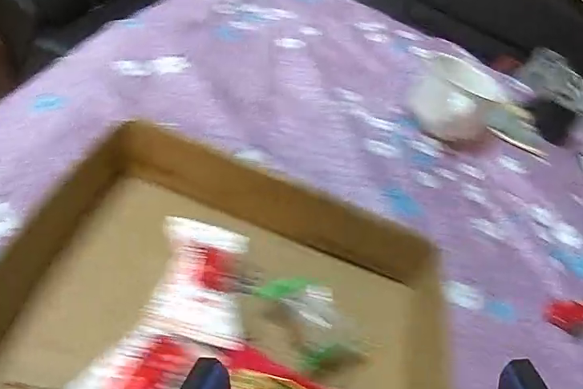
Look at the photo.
Horizontal move in the image needed to bring the white mug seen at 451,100 to the shallow cardboard box seen at 78,274: left.
Compared with the shallow cardboard box seen at 78,274, the white mug is, in distance from the camera, farther.
the on-screen vertical direction for getting the shallow cardboard box seen at 78,274 to the white mug is up
